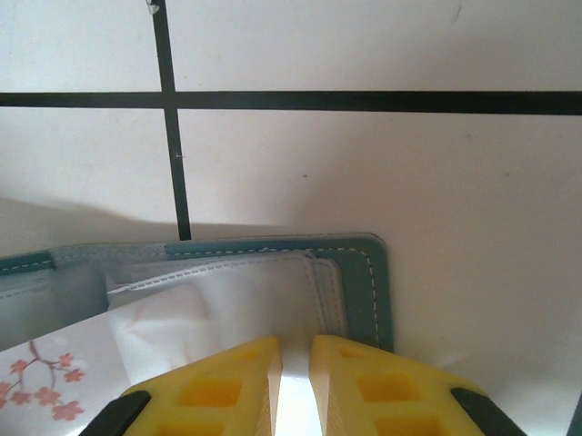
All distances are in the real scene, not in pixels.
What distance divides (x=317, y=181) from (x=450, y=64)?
3.4 cm

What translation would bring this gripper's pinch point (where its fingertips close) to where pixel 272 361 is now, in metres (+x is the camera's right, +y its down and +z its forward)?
(-0.006, -0.004, -0.015)

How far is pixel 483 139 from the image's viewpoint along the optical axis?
0.220 ft

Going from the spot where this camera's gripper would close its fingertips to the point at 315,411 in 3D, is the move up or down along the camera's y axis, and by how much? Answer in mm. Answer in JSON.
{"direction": "down", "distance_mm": 18}

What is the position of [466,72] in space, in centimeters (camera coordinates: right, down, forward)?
(3.2, -2.7, 6.4)

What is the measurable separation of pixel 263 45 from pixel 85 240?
0.274 ft

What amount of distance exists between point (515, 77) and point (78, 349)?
117 millimetres

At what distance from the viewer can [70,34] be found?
9.0 cm

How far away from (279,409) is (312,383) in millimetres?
16

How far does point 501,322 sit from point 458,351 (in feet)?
0.039

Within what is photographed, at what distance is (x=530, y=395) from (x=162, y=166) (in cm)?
10.4

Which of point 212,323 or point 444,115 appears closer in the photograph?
point 444,115

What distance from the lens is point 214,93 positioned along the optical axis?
0.083m

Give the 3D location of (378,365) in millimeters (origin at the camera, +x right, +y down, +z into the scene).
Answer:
(18, 29, 72)

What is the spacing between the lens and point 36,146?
0.354 ft

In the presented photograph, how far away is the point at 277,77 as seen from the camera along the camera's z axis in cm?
7.6

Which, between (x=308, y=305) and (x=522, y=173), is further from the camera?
(x=308, y=305)

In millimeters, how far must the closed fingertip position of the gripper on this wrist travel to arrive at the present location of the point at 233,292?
23

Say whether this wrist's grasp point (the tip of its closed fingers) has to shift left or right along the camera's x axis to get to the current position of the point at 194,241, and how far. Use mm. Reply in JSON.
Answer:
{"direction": "left", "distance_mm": 28}

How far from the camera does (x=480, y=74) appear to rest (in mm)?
64

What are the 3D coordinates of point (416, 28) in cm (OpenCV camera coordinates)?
(2.3, -3.5, 6.5)

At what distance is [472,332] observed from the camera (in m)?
0.080

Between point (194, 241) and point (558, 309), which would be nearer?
point (558, 309)

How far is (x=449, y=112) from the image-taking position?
0.221 feet

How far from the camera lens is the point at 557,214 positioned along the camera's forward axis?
2.64 inches
